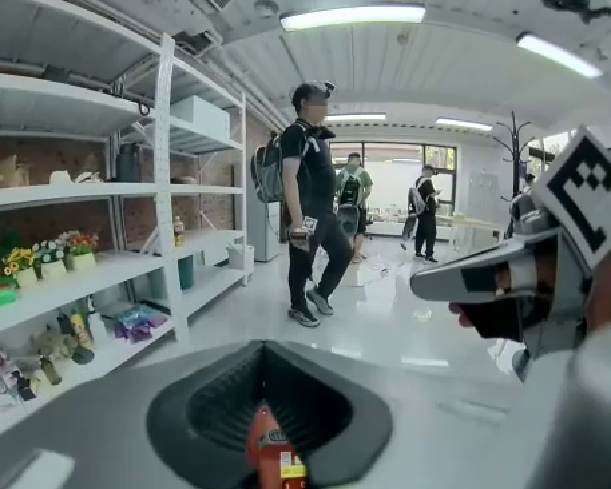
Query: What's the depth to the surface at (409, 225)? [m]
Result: It's about 3.51 meters away.
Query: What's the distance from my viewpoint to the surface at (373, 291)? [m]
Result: Maybe 2.13 meters.
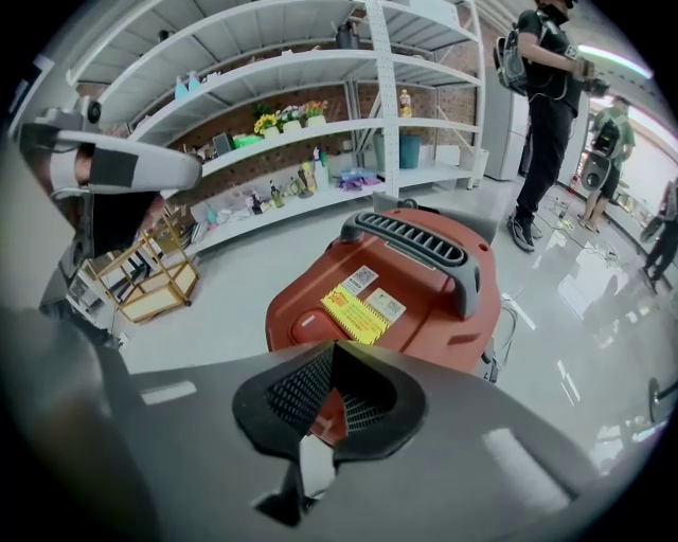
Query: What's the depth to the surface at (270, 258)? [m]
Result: It's about 0.94 meters away.
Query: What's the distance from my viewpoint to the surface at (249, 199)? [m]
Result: Maybe 0.96 meters.
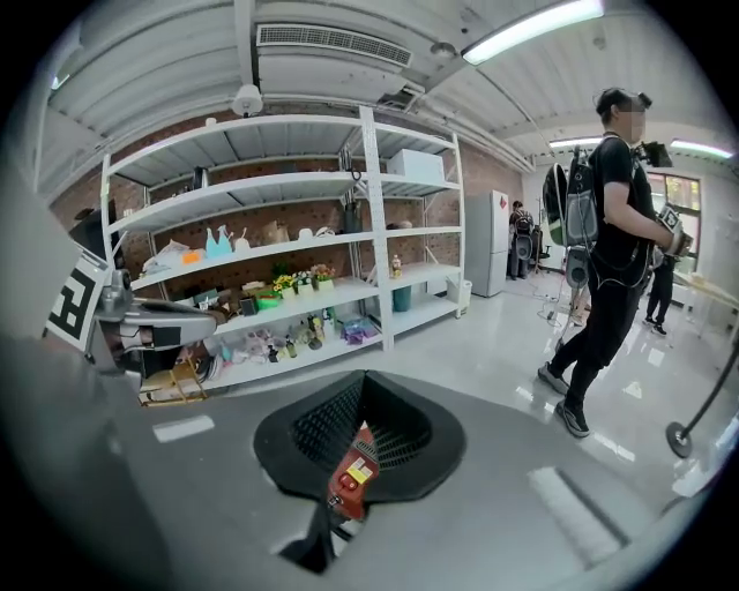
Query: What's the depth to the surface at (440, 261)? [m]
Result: It's about 2.45 meters away.
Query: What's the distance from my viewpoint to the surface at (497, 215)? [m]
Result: Maybe 1.93 meters.
